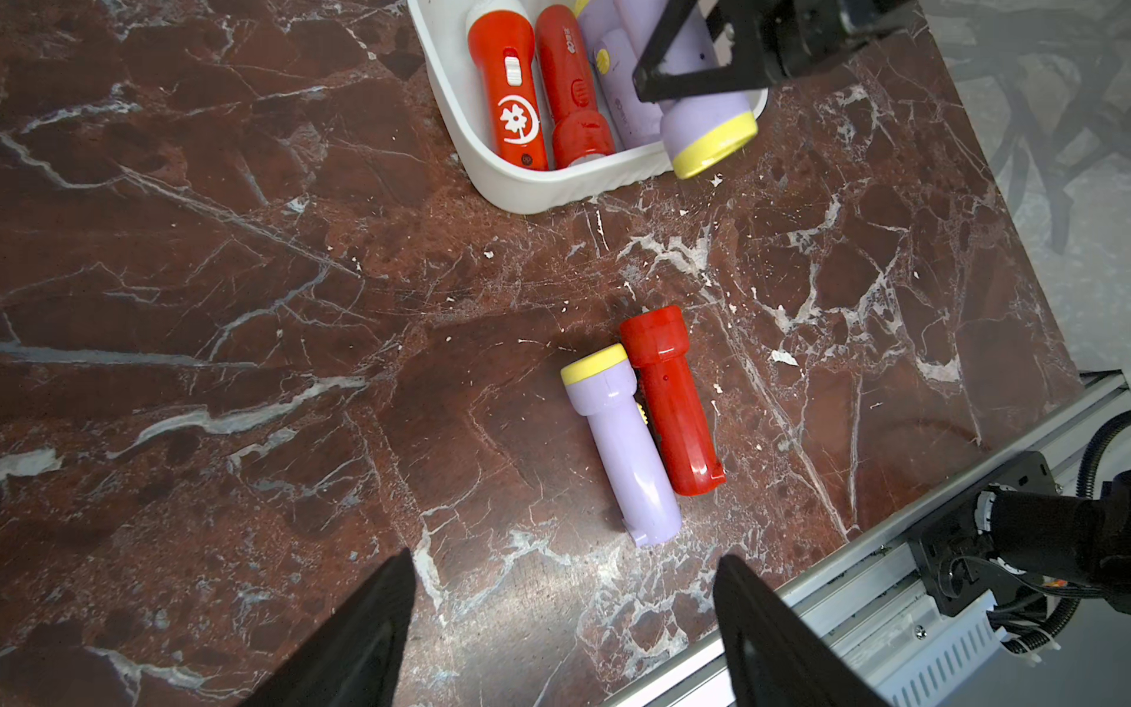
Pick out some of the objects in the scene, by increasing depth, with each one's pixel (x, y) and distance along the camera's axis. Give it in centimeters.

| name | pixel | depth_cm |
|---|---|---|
| red flashlight | [656, 343] | 26.6 |
| red flashlight | [500, 38] | 26.8 |
| red flashlight | [581, 133] | 27.2 |
| white plastic bin | [454, 79] | 29.8 |

